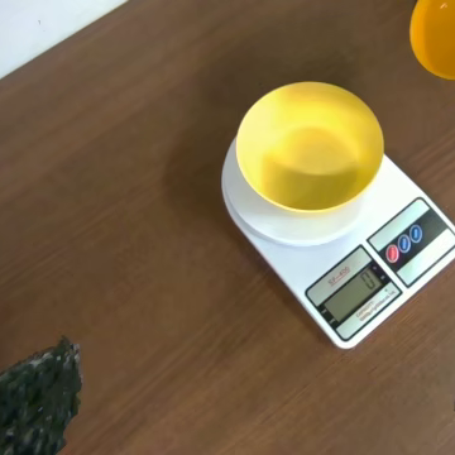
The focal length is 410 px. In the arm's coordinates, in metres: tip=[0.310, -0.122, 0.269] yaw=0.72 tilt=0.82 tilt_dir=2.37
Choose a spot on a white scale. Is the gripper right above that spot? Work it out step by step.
White scale: pixel (355, 257)
Going straight down, the gripper lands at: (300, 378)
Gap right in the image ~ 0.051 m
Gap up in the image ~ 0.102 m
Image right, in the arm's axes = (cos(yaw), sin(yaw)) = (cos(0.72), sin(0.72)) = (0.752, 0.659)
Image up, in the arm's axes = (-sin(yaw), cos(yaw)) = (-0.659, 0.752)
Move = gap right * image right + gap up * image up = 0.051 * (0.752, 0.659) + 0.102 * (-0.659, 0.752) = (-0.029, 0.110) m
Goal = tip + move = (0.310, -0.122) + (-0.029, 0.110) = (0.281, -0.012) m
Length of the move = sqrt((-0.029)**2 + 0.110**2) = 0.114 m
Lined up (within 0.02 m)? 0.114 >= 0.02, so no
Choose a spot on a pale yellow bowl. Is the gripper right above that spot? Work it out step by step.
Pale yellow bowl: pixel (310, 144)
Going straight down, the gripper lands at: (300, 378)
Gap right in the image ~ 0.012 m
Gap up in the image ~ 0.205 m
Image right, in the arm's axes = (cos(yaw), sin(yaw)) = (cos(0.72), sin(0.72)) = (0.752, 0.659)
Image up, in the arm's axes = (-sin(yaw), cos(yaw)) = (-0.659, 0.752)
Move = gap right * image right + gap up * image up = 0.012 * (0.752, 0.659) + 0.205 * (-0.659, 0.752) = (-0.126, 0.162) m
Goal = tip + move = (0.310, -0.122) + (-0.126, 0.162) = (0.184, 0.040) m
Length of the move = sqrt((-0.126)**2 + 0.162**2) = 0.205 m
Lined up (within 0.02 m)? 0.205 >= 0.02, so no
